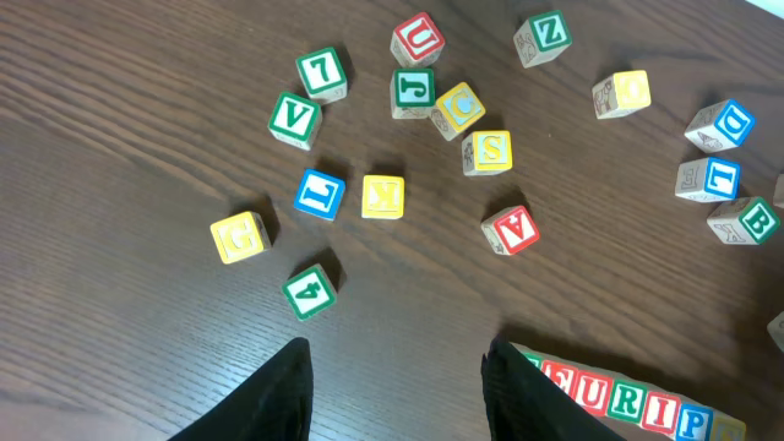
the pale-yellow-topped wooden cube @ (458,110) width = 38 mm
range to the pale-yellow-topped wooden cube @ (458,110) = 303 mm
